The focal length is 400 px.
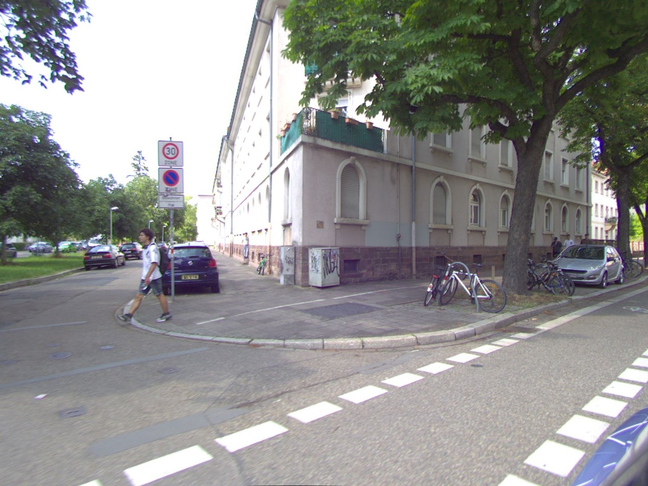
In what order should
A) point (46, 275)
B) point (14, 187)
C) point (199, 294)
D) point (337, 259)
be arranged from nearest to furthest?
point (199, 294), point (337, 259), point (46, 275), point (14, 187)

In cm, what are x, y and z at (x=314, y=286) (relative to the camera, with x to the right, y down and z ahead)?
(-27, 114, 1108)

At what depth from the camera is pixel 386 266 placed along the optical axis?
13.7 m

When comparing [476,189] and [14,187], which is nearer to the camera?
[476,189]

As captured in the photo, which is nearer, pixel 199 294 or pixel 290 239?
pixel 199 294

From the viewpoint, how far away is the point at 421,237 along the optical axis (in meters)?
15.2

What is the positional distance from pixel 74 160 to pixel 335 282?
29.8 metres

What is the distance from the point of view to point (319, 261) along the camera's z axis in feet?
36.0

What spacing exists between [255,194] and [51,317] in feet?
46.7

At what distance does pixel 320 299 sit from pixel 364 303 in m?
1.06

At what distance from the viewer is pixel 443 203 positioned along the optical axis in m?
16.6

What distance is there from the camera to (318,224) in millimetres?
11559

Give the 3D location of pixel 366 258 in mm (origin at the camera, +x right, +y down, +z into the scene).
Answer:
(1331, 471, 12911)

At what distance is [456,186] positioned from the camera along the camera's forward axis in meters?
17.0

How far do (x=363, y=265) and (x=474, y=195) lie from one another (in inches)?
308

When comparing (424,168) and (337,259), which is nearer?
(337,259)

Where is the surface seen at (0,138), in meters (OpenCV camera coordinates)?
(-18.36, -5.71, 21.62)

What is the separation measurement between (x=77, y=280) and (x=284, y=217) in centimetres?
902

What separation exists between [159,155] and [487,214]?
49.0 feet

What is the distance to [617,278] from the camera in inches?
597

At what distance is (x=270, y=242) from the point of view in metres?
16.0

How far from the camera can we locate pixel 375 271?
13.3 metres

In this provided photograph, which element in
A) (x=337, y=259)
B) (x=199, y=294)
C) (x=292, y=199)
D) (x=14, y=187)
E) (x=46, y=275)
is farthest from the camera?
(x=14, y=187)
